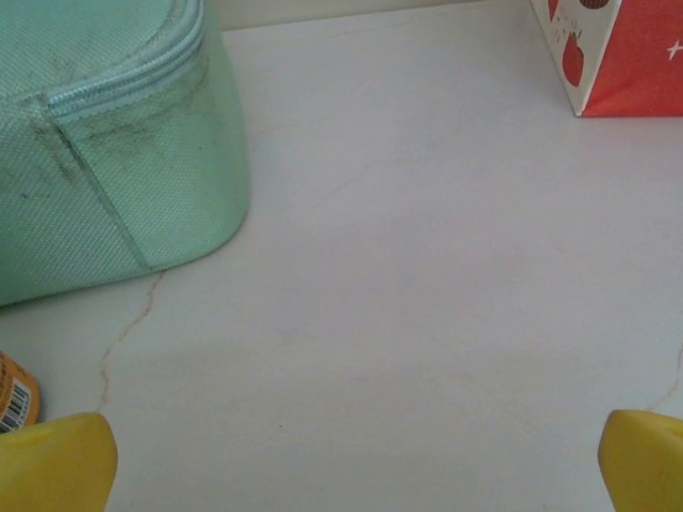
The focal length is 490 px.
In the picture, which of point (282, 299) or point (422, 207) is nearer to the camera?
point (282, 299)

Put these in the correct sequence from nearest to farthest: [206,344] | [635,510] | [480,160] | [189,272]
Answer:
1. [635,510]
2. [206,344]
3. [189,272]
4. [480,160]

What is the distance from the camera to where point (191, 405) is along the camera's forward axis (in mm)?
173

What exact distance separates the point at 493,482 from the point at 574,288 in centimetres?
8.5

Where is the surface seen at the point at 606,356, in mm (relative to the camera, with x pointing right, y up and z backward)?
(94, -36, -171)

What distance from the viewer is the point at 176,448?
16.3cm

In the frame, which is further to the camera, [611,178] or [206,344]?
[611,178]

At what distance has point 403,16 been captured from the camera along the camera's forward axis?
1.201 feet

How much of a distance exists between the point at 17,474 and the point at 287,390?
10.8cm

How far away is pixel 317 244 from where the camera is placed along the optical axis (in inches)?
8.61

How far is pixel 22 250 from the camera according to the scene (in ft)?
0.60

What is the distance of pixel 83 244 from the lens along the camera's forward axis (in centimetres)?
18.9

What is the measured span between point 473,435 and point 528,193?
12.3 centimetres

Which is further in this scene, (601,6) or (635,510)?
(601,6)

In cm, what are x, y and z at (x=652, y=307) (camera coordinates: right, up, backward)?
(11.8, -2.0, -18.2)

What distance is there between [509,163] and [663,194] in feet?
0.23

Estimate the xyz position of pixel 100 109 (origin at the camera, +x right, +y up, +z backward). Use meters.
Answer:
(-0.078, 0.047, -0.157)

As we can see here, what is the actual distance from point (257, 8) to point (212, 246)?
0.906 feet

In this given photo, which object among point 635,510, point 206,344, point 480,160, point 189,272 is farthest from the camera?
point 480,160

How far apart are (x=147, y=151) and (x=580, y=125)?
219 millimetres

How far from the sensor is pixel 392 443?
0.16 metres

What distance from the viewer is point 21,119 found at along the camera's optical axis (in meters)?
0.15

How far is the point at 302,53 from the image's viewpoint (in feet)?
1.12
